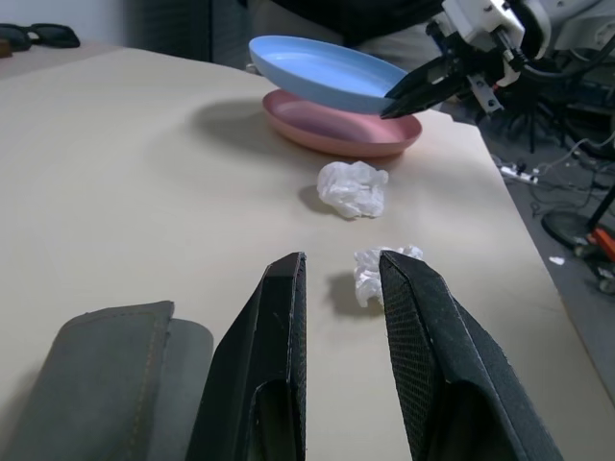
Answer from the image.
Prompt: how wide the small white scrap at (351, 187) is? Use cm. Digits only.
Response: 5.7

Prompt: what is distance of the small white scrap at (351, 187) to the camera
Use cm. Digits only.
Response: 31.9

